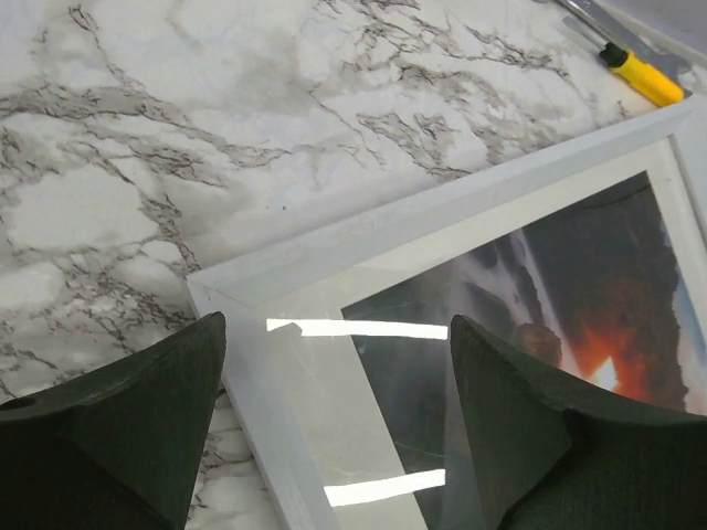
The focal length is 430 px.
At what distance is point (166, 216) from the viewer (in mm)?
212

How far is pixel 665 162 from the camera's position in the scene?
0.390 meters

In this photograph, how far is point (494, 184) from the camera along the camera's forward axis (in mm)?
293

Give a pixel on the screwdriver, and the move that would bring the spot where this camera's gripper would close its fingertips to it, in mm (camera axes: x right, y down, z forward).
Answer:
(642, 76), offset (252, -185, 219)

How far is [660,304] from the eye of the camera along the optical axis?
1.187 feet

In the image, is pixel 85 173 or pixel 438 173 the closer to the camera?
pixel 85 173

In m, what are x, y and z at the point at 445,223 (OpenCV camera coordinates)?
(0.057, -0.030, 0.280)

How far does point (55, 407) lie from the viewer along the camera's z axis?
72 millimetres

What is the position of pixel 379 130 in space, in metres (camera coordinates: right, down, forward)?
(0.014, -0.087, 0.268)

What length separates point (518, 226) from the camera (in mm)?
306

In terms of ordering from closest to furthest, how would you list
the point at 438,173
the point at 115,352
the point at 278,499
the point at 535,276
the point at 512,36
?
the point at 115,352, the point at 278,499, the point at 438,173, the point at 535,276, the point at 512,36

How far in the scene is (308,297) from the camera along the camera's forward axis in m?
0.237

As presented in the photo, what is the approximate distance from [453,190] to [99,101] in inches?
8.06

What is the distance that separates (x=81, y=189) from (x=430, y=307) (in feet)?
0.642

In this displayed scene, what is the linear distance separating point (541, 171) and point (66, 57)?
294 millimetres

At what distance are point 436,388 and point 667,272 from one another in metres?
0.256

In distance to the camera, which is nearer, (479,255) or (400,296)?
(400,296)

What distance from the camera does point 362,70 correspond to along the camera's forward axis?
26.8cm
